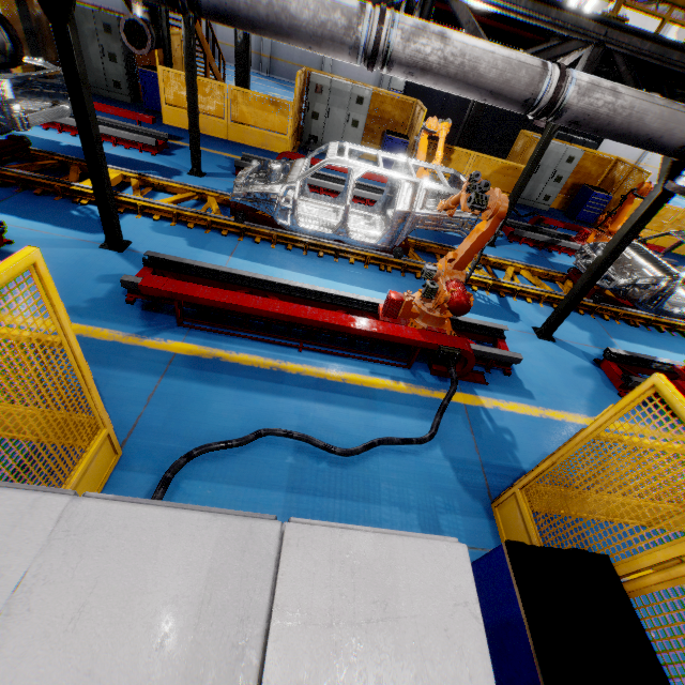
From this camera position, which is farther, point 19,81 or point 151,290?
point 19,81

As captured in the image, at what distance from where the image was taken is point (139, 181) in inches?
291

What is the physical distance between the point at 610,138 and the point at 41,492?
592 cm

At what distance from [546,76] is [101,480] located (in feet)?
19.7

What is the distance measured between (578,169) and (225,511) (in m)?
17.1

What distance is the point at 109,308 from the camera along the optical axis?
4727 millimetres

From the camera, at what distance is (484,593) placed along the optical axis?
7.98 feet

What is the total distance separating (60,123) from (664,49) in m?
11.8

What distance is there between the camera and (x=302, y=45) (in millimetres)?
3611

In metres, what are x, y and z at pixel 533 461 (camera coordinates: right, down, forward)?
(2.48, 1.55, 4.44)

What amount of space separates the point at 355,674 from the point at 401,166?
26.1 ft

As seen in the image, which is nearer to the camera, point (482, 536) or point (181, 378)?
point (482, 536)

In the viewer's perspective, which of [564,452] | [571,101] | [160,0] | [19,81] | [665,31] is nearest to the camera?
[564,452]

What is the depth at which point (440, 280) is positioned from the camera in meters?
5.01

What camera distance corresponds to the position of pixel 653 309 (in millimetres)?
7516

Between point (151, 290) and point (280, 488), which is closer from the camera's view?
point (280, 488)

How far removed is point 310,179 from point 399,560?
9.55 m

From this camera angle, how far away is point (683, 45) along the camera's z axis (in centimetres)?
381

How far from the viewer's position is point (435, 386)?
504cm

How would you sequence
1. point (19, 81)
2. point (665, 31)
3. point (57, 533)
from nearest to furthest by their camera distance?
point (57, 533), point (19, 81), point (665, 31)

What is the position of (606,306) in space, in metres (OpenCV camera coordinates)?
(6.06, -0.82, 7.86)

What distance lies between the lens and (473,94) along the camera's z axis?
383 centimetres

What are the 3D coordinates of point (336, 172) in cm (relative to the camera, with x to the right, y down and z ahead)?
(-19, -559, 1129)
